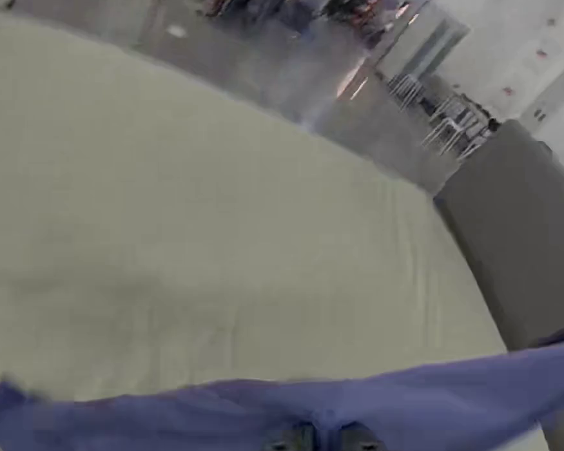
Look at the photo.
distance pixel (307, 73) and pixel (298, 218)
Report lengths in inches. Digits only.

138.3

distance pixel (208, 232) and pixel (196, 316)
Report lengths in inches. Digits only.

7.6

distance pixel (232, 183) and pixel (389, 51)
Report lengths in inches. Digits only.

265.6

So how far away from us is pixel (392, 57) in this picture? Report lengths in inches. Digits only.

244.5

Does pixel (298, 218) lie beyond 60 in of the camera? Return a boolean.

false

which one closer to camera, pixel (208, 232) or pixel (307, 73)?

pixel (208, 232)

